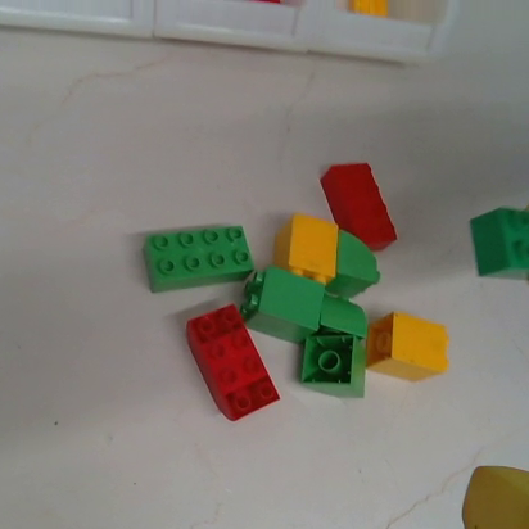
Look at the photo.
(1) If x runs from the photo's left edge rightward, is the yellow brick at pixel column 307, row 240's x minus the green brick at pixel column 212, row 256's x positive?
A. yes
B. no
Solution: A.
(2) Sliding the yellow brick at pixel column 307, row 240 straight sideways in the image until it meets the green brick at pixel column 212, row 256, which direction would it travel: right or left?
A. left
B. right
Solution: A.
